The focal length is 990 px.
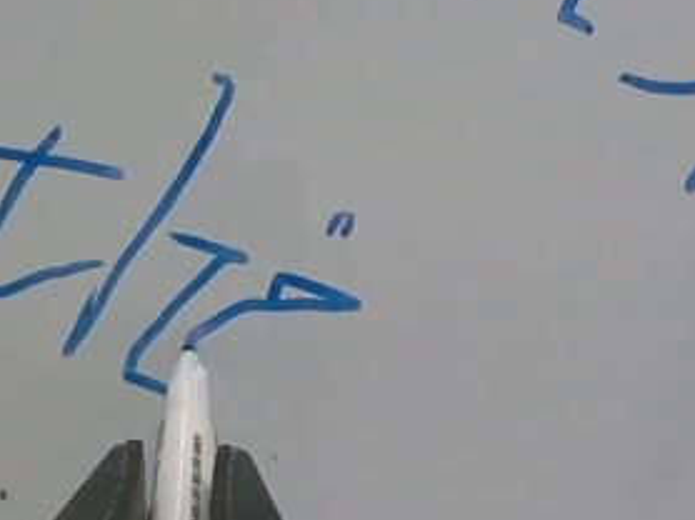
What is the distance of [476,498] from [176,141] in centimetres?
9.6

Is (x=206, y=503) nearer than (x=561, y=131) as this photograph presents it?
Yes

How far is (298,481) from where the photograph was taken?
201 millimetres

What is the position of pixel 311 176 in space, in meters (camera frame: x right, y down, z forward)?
(-0.008, -0.017, 0.200)

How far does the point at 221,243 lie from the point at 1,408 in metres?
0.06

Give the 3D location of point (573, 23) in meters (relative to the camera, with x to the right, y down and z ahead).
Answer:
(0.044, -0.046, 0.206)

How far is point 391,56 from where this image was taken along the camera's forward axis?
20.2 centimetres

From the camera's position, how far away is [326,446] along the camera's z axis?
0.20 meters

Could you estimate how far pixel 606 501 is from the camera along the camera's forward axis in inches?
8.22

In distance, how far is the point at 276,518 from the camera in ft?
0.38

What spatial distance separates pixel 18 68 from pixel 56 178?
2.3 cm

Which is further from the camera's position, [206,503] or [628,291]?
[628,291]

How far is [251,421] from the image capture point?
0.656ft

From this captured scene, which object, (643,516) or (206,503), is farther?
(643,516)

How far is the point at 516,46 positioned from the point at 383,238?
0.150 feet

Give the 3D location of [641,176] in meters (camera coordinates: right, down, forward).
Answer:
(0.058, -0.016, 0.208)

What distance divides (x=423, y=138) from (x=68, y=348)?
0.272 ft

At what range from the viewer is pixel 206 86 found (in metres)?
0.20

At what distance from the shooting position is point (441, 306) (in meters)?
0.20

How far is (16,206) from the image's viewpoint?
19.3 cm
